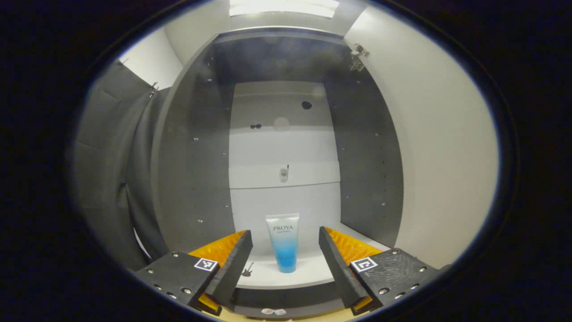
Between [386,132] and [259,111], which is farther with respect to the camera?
[259,111]

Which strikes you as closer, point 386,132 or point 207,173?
point 386,132

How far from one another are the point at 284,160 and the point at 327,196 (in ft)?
0.640

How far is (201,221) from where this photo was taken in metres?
0.213

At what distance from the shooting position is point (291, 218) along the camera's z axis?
0.618 ft

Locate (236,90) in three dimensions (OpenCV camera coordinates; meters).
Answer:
(-0.199, -0.336, 0.491)

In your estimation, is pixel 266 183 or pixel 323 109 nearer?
pixel 266 183

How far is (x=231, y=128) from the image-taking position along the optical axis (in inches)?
18.19

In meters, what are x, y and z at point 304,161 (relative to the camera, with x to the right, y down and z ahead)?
(0.062, -0.005, 0.459)

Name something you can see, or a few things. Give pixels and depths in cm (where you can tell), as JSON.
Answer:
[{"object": "cabinet shelf", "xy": [312, 275]}, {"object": "tube", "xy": [283, 242], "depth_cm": 17.8}]

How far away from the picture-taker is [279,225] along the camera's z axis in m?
0.181

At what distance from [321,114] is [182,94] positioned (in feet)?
1.513

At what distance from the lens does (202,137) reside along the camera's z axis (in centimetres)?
25.3

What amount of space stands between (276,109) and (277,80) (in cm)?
16.6

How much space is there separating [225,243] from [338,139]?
0.456 m

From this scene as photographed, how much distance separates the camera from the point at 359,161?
341mm

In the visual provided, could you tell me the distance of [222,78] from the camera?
1.099ft

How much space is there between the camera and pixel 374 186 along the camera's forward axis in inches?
11.05
